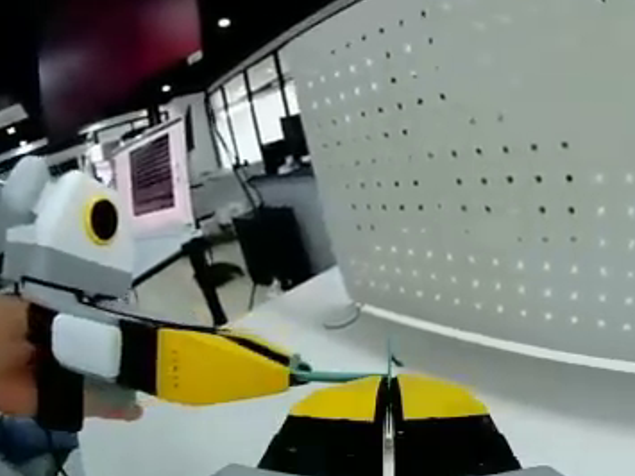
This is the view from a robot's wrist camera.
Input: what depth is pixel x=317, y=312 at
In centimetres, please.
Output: Pixel x=317, y=312 sits 55.7 centimetres from the camera.
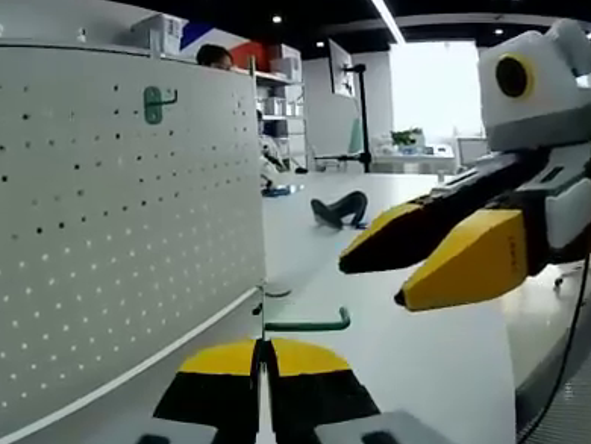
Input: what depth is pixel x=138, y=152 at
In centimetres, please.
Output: Pixel x=138, y=152 sits 31.3 centimetres from the camera.
